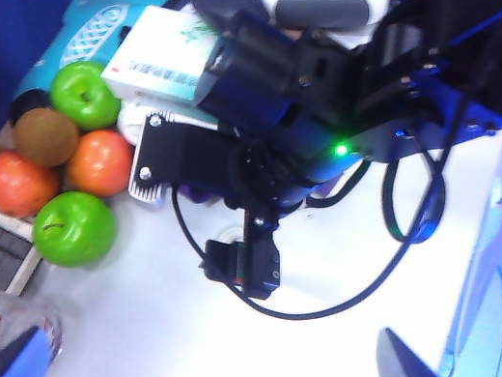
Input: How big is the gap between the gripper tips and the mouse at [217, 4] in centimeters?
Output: 40.4cm.
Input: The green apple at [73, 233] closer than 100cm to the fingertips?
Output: Yes.
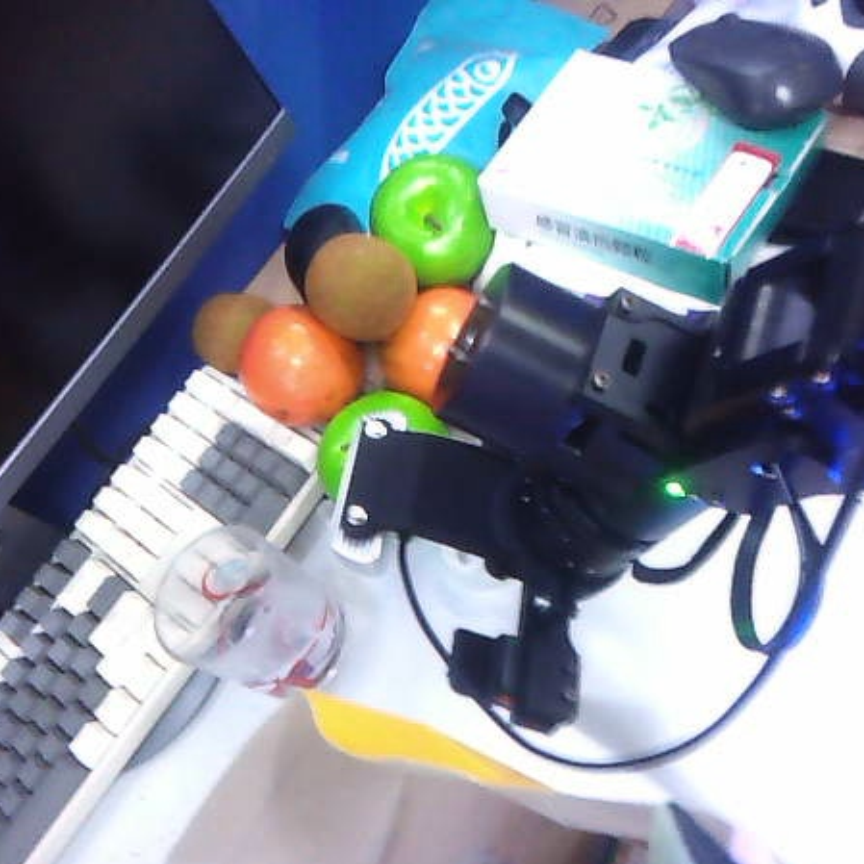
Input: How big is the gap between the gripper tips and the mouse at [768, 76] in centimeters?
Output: 44.3cm.
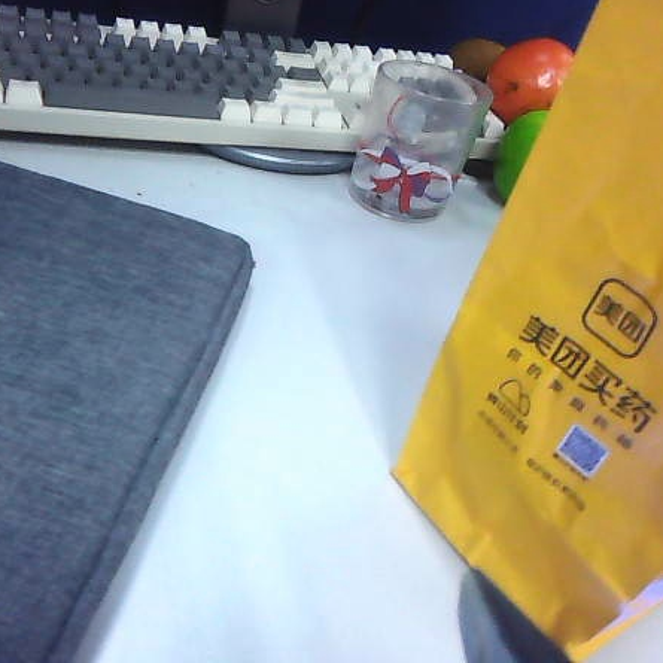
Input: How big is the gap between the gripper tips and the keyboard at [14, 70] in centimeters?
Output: 44.4cm.
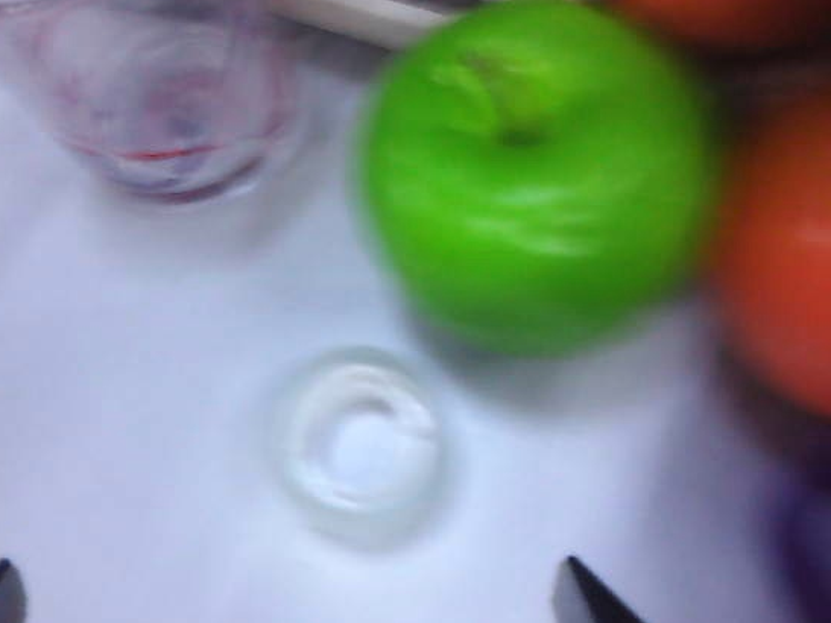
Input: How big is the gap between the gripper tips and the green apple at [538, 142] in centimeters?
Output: 9.1cm.
